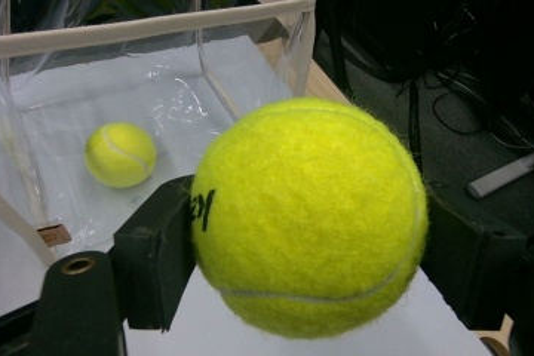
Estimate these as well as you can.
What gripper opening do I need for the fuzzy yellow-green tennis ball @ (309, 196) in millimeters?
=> 60mm.
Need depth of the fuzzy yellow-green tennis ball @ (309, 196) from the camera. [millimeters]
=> 71mm.
